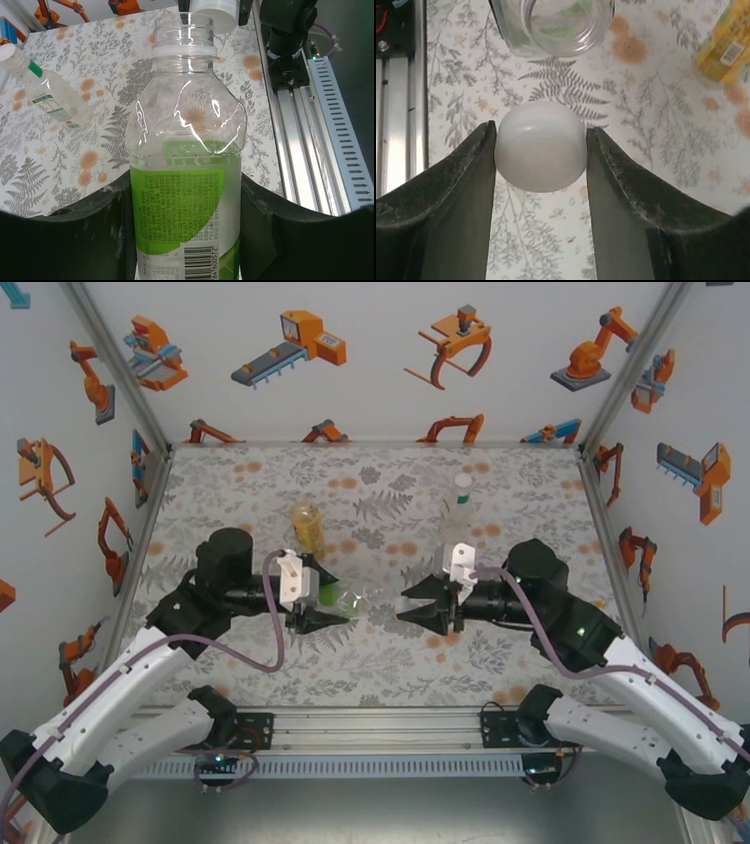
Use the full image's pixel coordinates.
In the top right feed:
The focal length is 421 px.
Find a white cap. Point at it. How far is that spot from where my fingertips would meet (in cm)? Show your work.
Where the fingertips would meet: at (541, 135), depth ≈ 14.9 cm
White cap: at (541, 145), depth ≈ 13.6 cm
Forward = object depth − fingertip depth = 13.6 − 14.9 = -1.3 cm
Right of the fingertips ≈ 0.0 cm
Down from the fingertips ≈ 0.2 cm
Distance = √(forward² + right² + down²) = √((-1.3)² + 0.0² + 0.2²) = 1.3 cm
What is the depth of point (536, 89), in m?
0.501
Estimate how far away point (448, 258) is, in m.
0.074
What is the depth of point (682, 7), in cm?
58.5
